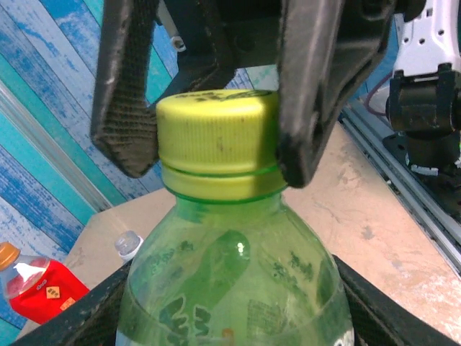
Input: how should u move the fingers to reach the yellow-green cap near (217, 140) (side, height, depth)
a: left by 3 millimeters, then up by 53 millimeters, then back by 17 millimeters
b: left by 3 millimeters, then down by 53 millimeters, then back by 17 millimeters
Output: a
Input: How far must the end effector travel sideways and vertically to aim directly at the red bottle near (32, 289)?
a: left by 222 millimeters, then down by 182 millimeters
b: right by 222 millimeters, then up by 182 millimeters
c: right by 222 millimeters, then down by 182 millimeters
d: left by 222 millimeters, then up by 182 millimeters
Output: a
